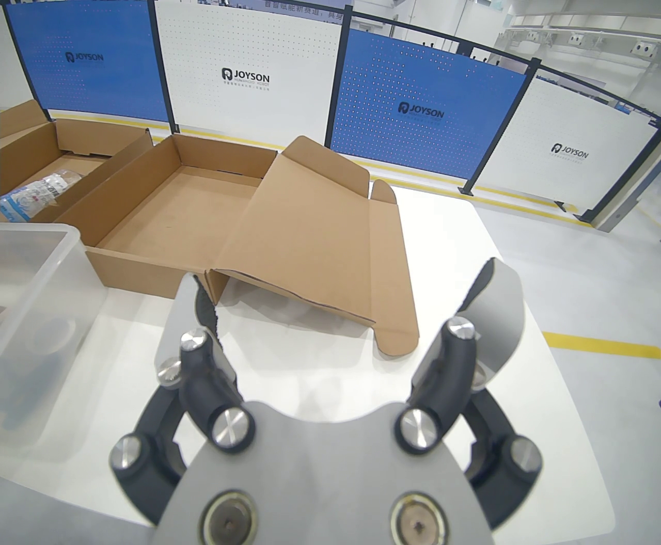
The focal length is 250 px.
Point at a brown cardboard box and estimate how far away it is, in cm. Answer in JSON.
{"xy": [303, 233], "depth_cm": 35.9}
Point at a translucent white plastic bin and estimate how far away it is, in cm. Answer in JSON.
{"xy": [72, 292], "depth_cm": 22.7}
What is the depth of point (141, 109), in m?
2.24
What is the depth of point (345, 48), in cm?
183.7
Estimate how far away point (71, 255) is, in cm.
22.5
